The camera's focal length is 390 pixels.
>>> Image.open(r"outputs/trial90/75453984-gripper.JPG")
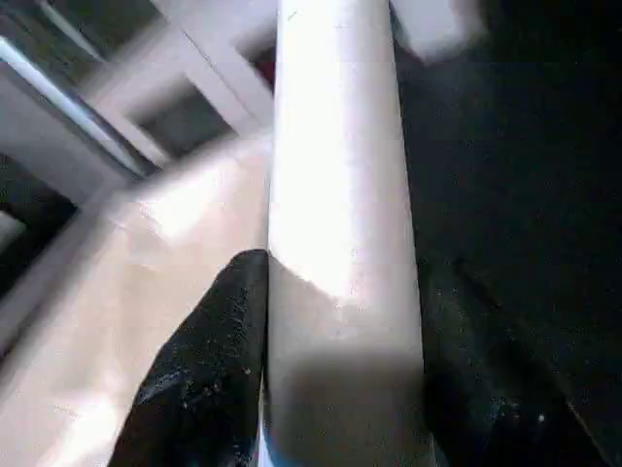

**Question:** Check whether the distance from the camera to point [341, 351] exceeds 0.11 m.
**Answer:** nope

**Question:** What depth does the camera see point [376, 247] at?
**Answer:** 0.087 m, roughly.

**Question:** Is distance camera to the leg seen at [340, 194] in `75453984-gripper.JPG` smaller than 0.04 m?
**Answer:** nope

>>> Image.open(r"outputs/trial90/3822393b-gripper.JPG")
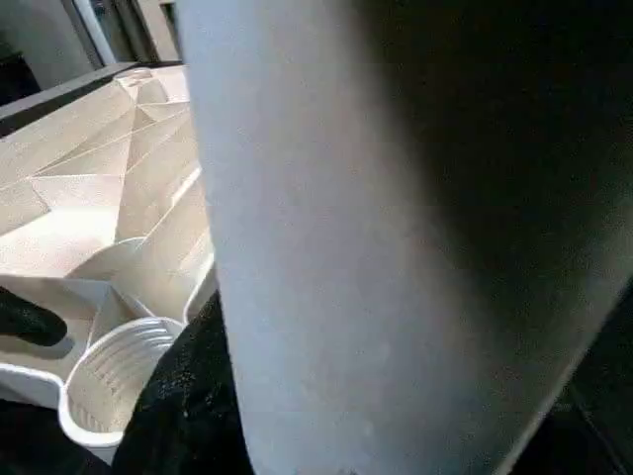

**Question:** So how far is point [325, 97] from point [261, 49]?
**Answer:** I'd say 0.009 m.

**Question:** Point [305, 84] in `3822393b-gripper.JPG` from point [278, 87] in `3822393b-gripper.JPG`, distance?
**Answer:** ~0.003 m

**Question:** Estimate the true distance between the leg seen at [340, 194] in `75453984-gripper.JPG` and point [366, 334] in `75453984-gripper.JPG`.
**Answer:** About 0.032 m, straight-line.

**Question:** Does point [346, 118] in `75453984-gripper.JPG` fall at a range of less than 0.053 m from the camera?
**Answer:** nope

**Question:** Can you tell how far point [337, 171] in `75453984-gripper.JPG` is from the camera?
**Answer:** Its depth is about 0.093 m.

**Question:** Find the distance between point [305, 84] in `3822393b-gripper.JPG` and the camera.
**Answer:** 0.041 m from the camera.

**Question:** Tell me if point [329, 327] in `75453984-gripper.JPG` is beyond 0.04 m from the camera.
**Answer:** yep

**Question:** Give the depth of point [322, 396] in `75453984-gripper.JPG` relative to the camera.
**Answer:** The depth is 0.079 m.

